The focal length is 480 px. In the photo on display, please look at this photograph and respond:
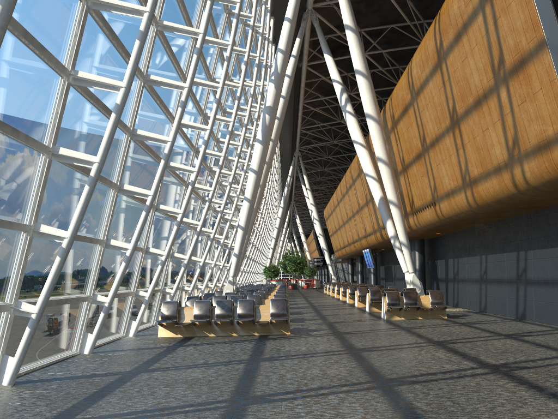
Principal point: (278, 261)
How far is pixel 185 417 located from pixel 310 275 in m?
56.9

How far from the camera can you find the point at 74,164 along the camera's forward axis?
7490 mm

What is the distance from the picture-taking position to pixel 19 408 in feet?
17.7

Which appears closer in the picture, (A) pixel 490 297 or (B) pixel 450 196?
(B) pixel 450 196

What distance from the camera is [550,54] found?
8.21 metres

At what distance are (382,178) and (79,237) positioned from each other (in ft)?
43.7

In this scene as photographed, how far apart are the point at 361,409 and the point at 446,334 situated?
261 inches

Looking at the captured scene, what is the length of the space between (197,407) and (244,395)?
26.7 inches

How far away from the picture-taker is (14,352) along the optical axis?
7.15 m

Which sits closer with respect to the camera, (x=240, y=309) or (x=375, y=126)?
(x=240, y=309)

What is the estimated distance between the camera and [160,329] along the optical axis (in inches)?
467

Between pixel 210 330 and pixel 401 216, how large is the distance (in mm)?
10354

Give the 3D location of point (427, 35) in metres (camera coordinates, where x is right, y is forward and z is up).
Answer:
(4.03, 13.04, 6.14)

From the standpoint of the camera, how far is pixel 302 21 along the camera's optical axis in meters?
23.5

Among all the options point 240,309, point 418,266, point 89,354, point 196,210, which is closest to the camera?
point 89,354

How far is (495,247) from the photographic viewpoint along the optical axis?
51.3 ft

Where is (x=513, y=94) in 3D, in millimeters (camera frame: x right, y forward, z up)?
(4672, 9591, 3342)

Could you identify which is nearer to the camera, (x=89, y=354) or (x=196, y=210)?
(x=89, y=354)

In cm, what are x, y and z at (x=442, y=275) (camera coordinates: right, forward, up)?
(715, 2104, -59)

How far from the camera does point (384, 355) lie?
8.33 meters

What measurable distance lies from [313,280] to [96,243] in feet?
156

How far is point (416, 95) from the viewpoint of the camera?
14755 mm

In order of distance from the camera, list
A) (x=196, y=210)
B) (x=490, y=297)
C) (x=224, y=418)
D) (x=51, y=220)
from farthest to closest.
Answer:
(x=196, y=210) → (x=490, y=297) → (x=51, y=220) → (x=224, y=418)
